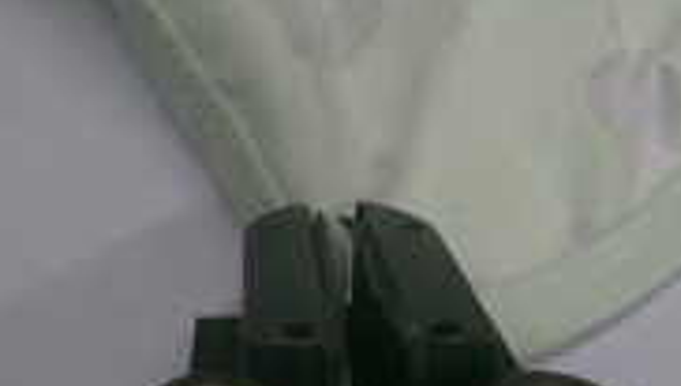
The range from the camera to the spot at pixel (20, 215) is 10.9 cm.
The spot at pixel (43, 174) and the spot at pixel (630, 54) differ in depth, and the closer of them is the spot at pixel (43, 174).
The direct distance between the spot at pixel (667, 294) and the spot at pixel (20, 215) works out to 9.4 cm.
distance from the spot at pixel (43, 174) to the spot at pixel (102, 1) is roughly 3.2 cm
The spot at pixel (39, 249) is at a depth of 10.7 cm.
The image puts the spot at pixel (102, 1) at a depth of 12.7 cm.
